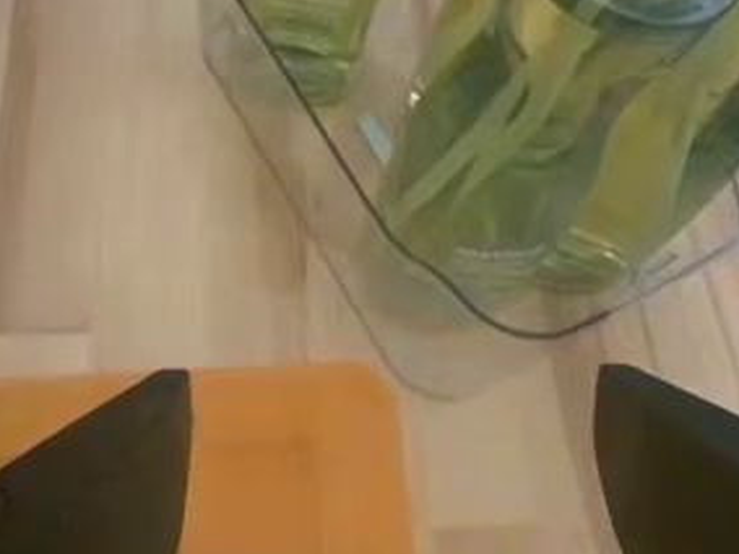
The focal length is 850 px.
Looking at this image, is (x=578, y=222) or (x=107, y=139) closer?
(x=578, y=222)

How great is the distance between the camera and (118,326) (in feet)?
1.158

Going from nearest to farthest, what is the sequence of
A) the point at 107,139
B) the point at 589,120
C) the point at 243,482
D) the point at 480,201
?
1. the point at 589,120
2. the point at 480,201
3. the point at 243,482
4. the point at 107,139

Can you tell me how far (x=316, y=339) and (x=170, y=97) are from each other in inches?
5.56

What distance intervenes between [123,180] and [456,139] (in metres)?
0.168

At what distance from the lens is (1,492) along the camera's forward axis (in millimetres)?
68

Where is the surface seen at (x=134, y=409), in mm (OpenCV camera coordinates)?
(-25, 14, 87)

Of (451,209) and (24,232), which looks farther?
(24,232)

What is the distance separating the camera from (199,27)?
428mm

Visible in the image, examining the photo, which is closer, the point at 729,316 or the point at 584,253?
the point at 584,253

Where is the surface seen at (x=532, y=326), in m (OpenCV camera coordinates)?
(0.073, 0.022, 0.389)

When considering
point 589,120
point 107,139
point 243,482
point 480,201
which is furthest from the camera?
point 107,139

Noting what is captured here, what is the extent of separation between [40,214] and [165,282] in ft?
0.211

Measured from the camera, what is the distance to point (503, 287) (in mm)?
339

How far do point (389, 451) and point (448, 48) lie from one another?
144 millimetres

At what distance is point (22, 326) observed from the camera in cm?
34.4

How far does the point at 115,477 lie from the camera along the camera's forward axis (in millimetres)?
73

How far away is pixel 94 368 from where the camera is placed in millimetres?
344

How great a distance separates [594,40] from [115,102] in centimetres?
25.4

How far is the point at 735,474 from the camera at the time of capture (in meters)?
0.079

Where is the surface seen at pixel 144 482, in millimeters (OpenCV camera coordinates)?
(-22, 20, 82)

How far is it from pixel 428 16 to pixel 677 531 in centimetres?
41.0

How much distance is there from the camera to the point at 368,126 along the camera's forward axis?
42.2 centimetres
